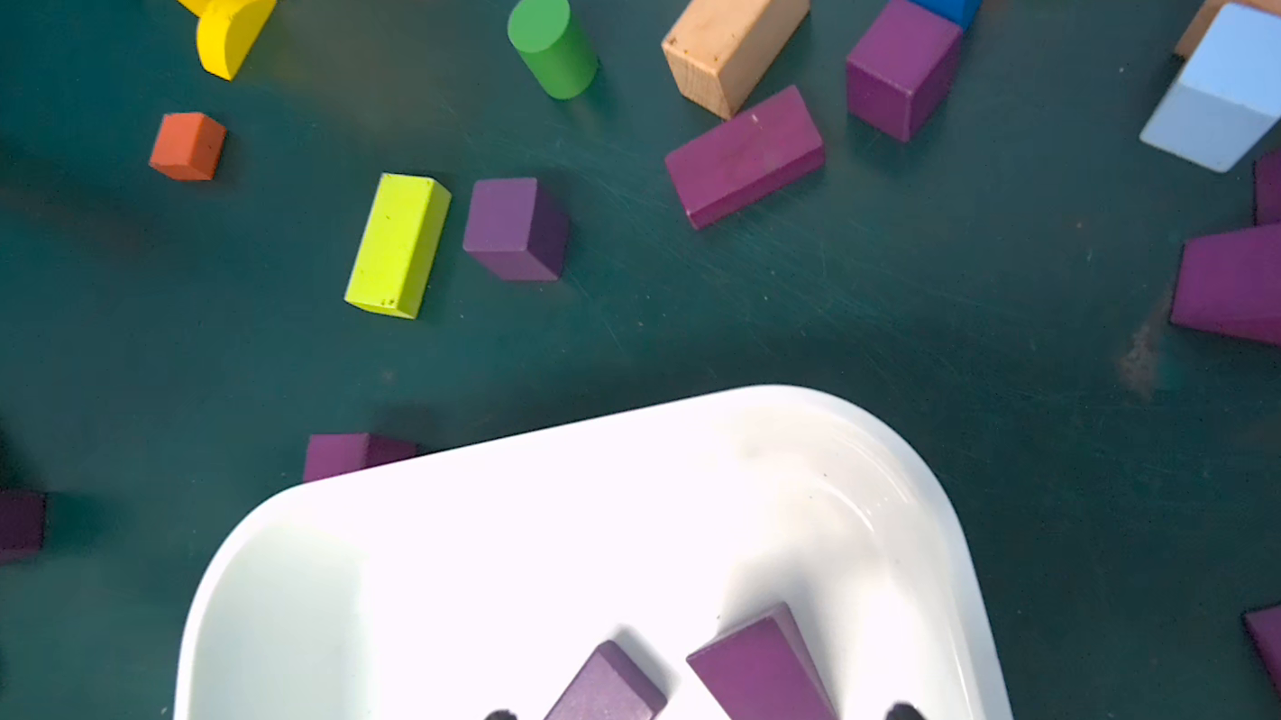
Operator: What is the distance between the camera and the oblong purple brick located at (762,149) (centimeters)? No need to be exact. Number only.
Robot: 24
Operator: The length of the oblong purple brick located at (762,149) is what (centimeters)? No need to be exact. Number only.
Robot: 6
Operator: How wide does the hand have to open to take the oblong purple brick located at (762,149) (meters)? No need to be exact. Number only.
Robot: 0.03
